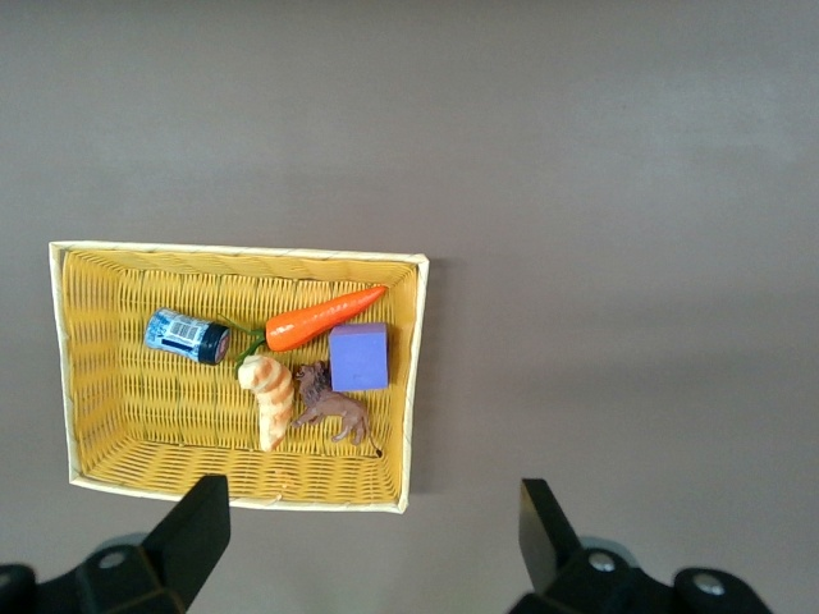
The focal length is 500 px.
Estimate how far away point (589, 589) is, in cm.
9.5
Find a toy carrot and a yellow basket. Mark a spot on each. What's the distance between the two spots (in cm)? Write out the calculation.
Toy carrot: at (291, 329), depth ≈ 54.8 cm
Yellow basket: at (158, 418), depth ≈ 60.5 cm
Difference across the image ≈ 21.1 cm
Depth difference = 60.5 − 54.8 = 5.7 cm
Straight-line distance = √(difference across the image² + depth difference²) = √(21.1² + 5.7²) = 21.9 cm
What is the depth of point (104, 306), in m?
0.562
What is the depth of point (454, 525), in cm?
62.9
